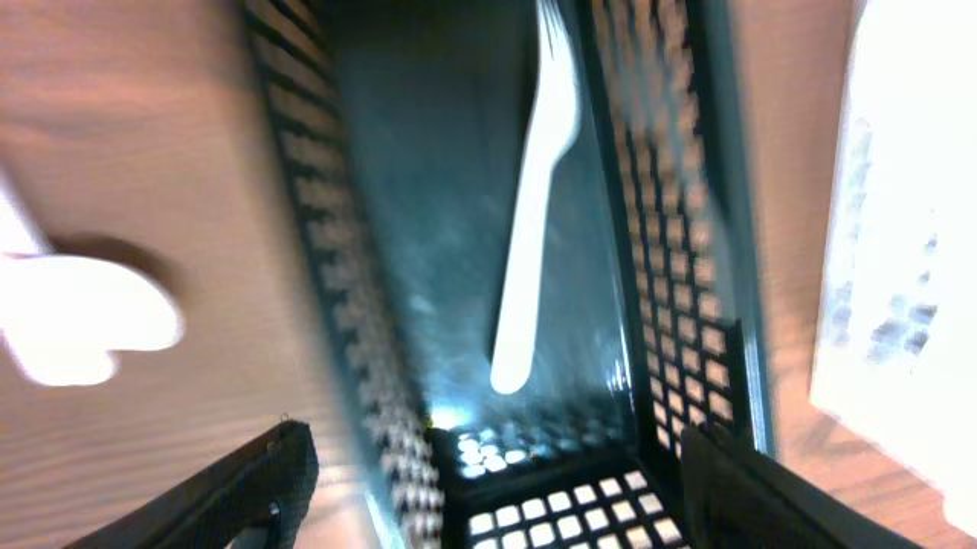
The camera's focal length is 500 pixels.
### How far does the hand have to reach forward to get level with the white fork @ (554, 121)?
5.9 inches

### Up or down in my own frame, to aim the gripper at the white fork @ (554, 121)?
Up

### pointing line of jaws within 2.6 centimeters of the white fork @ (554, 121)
No

